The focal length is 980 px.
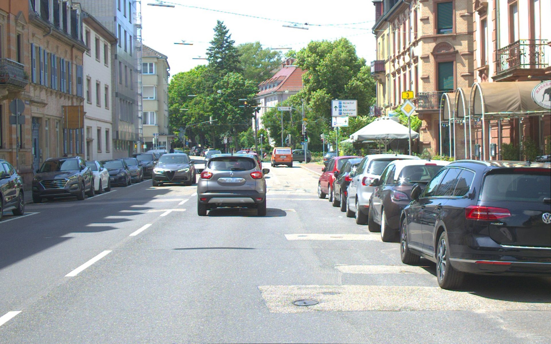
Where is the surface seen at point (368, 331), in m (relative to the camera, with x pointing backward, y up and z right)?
(-8.59, -1.42, 0.83)

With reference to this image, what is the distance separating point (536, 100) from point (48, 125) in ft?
87.6

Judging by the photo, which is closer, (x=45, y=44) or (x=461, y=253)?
(x=461, y=253)

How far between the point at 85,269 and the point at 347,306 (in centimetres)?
441

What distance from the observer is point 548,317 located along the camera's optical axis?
9.55 meters

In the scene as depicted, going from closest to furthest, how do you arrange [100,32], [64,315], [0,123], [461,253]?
1. [64,315]
2. [461,253]
3. [0,123]
4. [100,32]

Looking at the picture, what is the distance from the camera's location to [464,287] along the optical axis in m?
10.8

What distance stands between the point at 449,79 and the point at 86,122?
20382mm

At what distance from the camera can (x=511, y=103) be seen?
29.1 metres

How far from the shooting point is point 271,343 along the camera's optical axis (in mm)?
8084

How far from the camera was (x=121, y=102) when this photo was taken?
2838 inches

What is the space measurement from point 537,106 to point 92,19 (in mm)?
36656

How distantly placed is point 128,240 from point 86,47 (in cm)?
4154

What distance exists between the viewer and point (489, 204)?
1017cm

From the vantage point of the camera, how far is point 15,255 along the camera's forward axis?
15.2 m

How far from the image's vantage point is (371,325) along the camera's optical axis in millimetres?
8896

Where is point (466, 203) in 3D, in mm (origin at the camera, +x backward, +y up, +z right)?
(-10302, -369, 2018)

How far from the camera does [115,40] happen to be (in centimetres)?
6940

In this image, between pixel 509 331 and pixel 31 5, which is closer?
pixel 509 331

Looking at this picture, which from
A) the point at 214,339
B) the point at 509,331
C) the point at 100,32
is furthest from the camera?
the point at 100,32

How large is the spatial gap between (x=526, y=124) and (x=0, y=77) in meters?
19.6

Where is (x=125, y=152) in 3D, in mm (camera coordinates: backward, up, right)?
(-73882, 1236, -11156)

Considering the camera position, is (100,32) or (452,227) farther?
(100,32)
